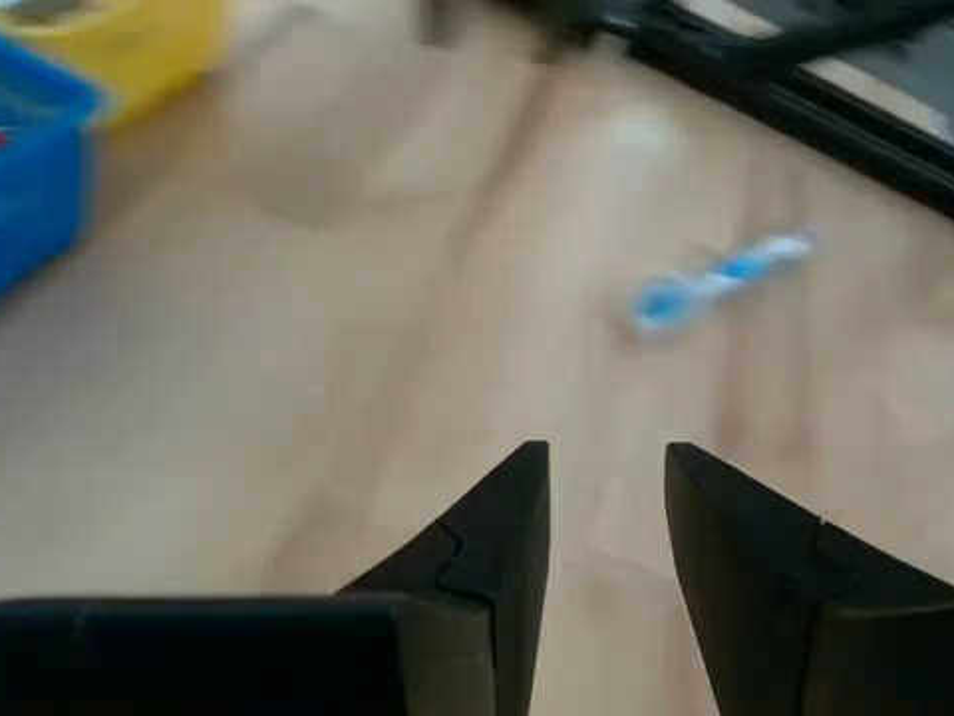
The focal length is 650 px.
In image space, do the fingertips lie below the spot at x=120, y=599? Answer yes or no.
No

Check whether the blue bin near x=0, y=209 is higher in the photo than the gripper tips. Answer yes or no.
Yes

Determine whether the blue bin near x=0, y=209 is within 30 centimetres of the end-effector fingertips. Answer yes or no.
Yes

